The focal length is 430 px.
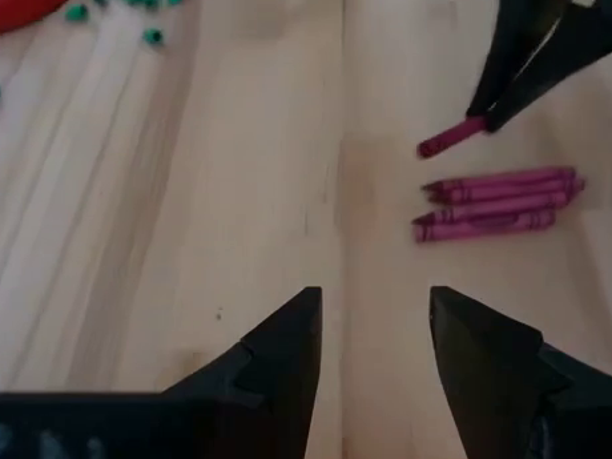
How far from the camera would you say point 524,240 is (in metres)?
0.232

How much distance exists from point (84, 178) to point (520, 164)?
28.0cm

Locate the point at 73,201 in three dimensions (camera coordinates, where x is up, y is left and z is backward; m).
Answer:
(0.018, 0.145, -0.285)

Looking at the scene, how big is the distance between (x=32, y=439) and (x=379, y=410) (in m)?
0.185

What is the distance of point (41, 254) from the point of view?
10.50 inches

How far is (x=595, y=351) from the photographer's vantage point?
0.649ft

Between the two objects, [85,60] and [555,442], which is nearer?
[555,442]

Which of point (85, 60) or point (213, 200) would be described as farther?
point (85, 60)

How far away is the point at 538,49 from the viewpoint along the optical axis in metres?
0.193

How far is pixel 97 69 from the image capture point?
0.349 metres

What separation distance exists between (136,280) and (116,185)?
7.2cm

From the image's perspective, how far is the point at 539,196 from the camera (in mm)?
240

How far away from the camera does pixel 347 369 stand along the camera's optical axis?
0.210 meters

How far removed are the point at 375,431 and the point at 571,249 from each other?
14.5cm

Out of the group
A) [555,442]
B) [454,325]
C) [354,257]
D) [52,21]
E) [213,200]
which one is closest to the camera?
[555,442]

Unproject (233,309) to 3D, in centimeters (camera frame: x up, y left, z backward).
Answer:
(-4.3, 3.8, -23.4)

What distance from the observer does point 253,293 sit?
23.7 cm

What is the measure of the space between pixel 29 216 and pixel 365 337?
221mm

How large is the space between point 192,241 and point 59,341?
8.5 cm

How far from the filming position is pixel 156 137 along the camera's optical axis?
30.4 cm

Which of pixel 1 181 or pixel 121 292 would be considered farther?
pixel 1 181

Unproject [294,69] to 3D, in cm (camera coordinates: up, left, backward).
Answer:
(11.9, 0.8, -32.4)

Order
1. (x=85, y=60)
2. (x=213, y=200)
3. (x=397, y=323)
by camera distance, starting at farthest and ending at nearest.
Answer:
1. (x=85, y=60)
2. (x=213, y=200)
3. (x=397, y=323)
